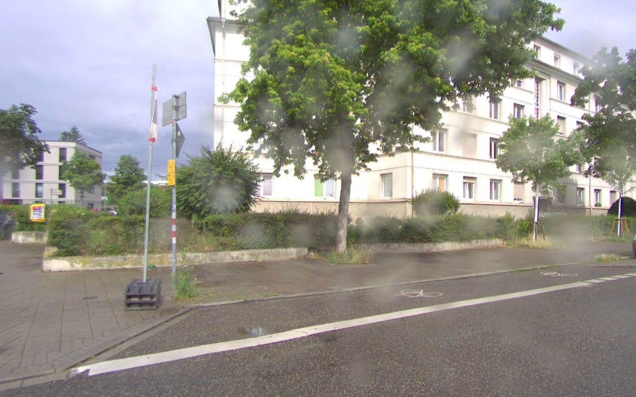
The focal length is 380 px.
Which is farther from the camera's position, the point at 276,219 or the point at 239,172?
the point at 239,172

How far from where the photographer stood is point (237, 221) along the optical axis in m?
10.5

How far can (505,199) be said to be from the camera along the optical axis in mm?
30287

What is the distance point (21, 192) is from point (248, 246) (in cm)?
6964

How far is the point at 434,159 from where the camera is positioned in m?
25.7

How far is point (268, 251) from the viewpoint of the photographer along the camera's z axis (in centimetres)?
1096

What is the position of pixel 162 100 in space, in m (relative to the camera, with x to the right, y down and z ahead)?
(-2.57, -1.56, 6.26)

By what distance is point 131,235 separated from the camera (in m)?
9.16

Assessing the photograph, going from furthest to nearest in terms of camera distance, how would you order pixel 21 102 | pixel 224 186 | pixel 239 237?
pixel 21 102 > pixel 224 186 > pixel 239 237

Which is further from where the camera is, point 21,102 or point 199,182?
point 21,102

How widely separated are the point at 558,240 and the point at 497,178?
521 inches

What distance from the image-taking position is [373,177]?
2666 cm

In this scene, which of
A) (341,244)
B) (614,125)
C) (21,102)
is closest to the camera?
(341,244)

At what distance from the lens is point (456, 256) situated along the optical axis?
499 inches

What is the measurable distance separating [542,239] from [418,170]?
9.15m

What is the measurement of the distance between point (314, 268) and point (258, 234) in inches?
83.5

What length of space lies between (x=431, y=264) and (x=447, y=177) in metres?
17.1

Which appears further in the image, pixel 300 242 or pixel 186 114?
pixel 300 242

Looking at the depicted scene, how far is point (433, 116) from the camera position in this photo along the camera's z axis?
31.5 ft

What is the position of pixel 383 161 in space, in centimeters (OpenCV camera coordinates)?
(441, -238, 2578)

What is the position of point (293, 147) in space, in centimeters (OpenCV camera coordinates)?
(-71, -141, 1095)

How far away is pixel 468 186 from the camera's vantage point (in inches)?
1126

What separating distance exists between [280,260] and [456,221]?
8.36 meters
